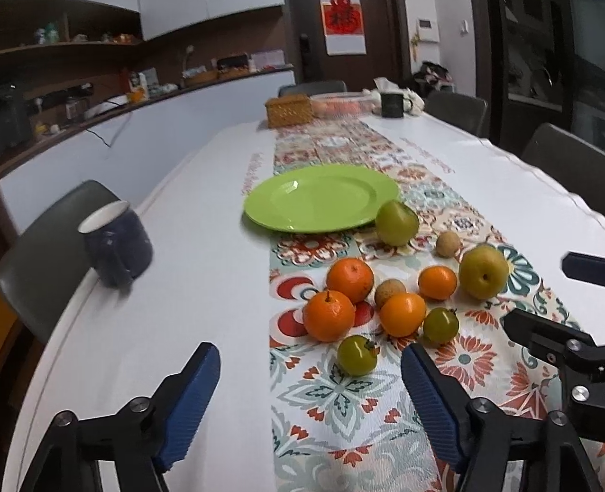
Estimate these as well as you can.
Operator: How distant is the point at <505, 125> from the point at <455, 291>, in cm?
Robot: About 207.0 cm
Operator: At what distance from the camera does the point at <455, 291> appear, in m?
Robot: About 0.243 m
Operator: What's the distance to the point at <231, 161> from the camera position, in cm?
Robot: About 68.8 cm
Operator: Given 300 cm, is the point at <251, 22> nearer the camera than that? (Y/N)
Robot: Y
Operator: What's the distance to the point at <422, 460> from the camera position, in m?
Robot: About 0.130 m
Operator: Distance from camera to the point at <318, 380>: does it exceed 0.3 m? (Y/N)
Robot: N
